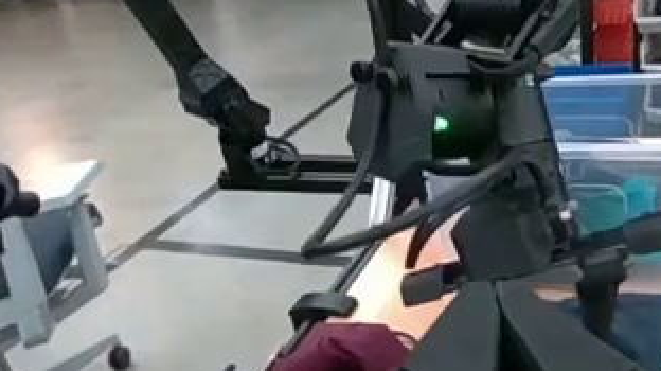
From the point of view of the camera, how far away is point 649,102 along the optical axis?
0.640 meters

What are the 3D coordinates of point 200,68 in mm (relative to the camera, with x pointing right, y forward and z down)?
(-161, 899, -148)

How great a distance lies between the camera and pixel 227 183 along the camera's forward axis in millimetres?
952

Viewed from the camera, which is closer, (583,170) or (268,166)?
(583,170)

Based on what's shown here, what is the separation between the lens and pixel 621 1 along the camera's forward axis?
97.85 inches

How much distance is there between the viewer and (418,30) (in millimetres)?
736

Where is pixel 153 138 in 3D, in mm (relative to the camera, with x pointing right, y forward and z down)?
(-945, 3897, -253)

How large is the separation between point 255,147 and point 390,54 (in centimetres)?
56.2

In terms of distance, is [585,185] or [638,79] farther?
[638,79]

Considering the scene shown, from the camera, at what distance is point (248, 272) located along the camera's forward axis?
7.989ft

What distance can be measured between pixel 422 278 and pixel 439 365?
372 millimetres

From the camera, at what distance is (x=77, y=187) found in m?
1.501

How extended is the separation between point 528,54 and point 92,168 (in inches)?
53.04

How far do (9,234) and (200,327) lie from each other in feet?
2.811

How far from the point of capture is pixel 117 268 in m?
2.649

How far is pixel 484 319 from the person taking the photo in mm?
86

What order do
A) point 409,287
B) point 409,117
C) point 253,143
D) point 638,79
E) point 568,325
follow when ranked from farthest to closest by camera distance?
point 253,143, point 638,79, point 409,287, point 409,117, point 568,325

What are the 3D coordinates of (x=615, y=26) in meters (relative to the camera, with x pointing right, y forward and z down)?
(1.112, 2.544, -0.621)

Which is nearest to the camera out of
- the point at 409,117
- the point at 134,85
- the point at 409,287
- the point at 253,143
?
the point at 409,117

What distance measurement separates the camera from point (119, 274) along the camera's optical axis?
2.594 metres

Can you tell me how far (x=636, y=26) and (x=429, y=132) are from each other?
2.043 meters

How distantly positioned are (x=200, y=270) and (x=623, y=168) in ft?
7.011

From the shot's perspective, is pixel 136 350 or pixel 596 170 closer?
pixel 596 170
